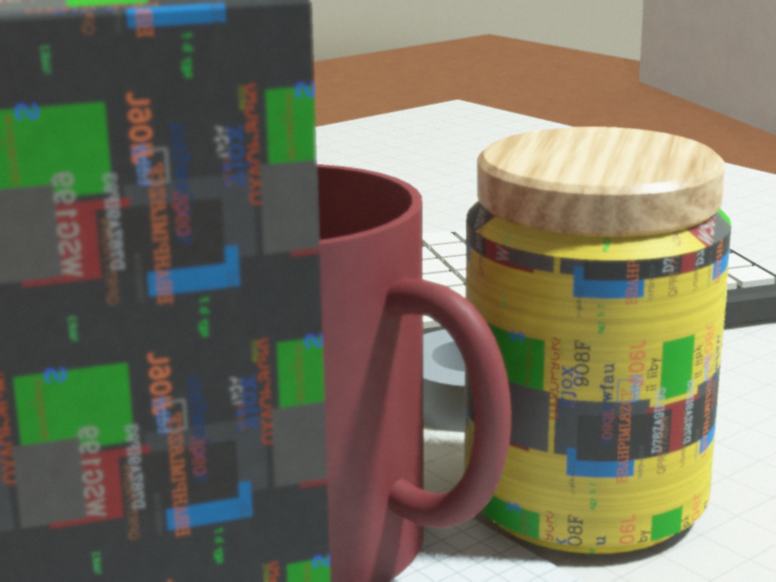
Say whether the surface at (268,210) is located less than 60 centimetres from the camera that shot this.
Answer:
Yes
Q: distance between the surface at (406,186) and the surface at (60,577) in centimetres? Roughly is fine.
Answer:
17
What is the true 3D distance from the surface at (670,293) to the jar at (601,330) in centimetres? Roughly is fine.
Answer:
2
Say whether the surface at (63,269) is located less than 20 centimetres from the camera that shot this.
Answer:
No
Depth to the jar at (601,330), please. Answer in centimetres. Roughly is fine.
Answer:
38
how far is the surface at (722,162) from the surface at (80,109) in real life
Answer in centimetres. Roughly is fine.
Answer:
22
which is deeper the surface at (670,293) or the surface at (80,109)
Answer:
surface at (670,293)
